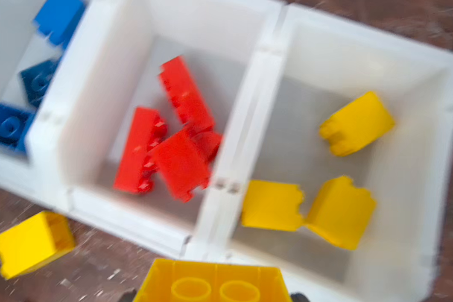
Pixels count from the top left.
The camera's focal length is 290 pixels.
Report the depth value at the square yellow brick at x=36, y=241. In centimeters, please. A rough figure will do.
22 cm

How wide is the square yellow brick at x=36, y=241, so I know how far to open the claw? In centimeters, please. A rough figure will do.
4 cm

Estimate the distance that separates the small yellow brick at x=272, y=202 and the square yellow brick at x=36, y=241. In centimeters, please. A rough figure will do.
18 cm

